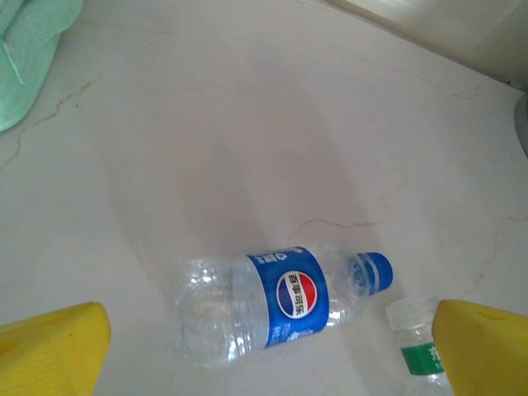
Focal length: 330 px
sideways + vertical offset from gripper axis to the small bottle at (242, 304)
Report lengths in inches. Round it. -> Left by 1 in, then down by 2 in
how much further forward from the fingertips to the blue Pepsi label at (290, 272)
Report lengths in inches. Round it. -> Approx. 3 in
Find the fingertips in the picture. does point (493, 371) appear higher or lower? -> Lower
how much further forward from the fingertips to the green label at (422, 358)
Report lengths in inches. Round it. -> Approx. 3 in
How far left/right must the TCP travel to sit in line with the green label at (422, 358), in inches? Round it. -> Right by 4 in
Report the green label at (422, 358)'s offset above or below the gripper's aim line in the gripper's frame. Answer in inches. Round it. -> Down by 5 in
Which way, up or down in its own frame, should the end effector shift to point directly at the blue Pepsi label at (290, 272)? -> Down
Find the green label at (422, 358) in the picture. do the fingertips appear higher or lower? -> Higher
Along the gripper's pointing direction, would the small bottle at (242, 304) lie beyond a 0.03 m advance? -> Yes
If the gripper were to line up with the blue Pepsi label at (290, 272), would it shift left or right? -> Right
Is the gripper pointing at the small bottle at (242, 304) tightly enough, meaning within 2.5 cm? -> No
